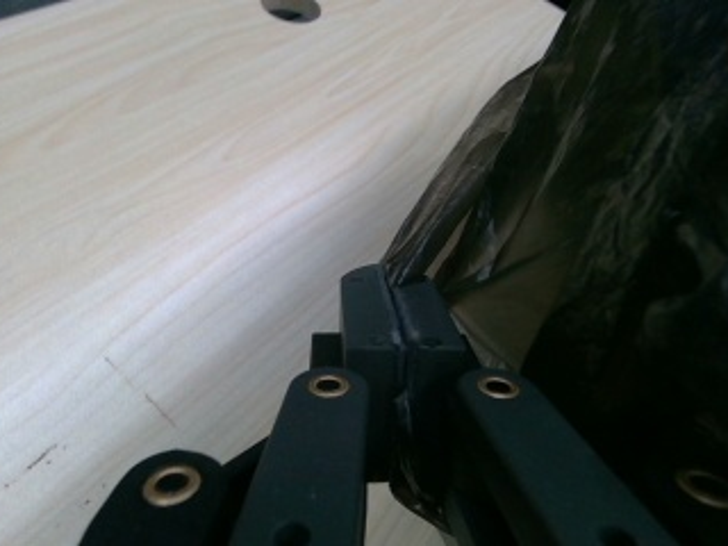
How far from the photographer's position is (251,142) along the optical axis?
0.306m

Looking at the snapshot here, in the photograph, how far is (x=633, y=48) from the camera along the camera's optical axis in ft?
0.272

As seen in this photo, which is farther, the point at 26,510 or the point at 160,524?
the point at 26,510

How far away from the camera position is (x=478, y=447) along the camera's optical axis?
0.211 ft

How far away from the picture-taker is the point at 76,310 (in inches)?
8.72

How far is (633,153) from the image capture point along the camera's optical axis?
0.259 feet

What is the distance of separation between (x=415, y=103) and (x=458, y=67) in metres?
0.071

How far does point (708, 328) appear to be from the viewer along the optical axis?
66 millimetres

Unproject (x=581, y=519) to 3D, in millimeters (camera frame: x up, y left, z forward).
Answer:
(-24, -21, 49)

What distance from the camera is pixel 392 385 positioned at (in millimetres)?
81

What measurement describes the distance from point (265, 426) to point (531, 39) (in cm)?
42.1

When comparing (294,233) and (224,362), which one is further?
(294,233)

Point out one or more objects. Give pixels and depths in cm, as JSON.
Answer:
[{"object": "bag", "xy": [585, 228], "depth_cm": 8.6}]

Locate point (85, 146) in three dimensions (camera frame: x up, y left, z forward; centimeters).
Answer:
(7.2, 15.9, 27.3)

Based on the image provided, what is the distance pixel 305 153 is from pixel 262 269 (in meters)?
0.093

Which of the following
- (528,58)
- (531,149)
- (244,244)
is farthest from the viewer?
(528,58)

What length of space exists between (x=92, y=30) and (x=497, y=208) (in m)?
0.340

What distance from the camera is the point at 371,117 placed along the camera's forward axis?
346 millimetres
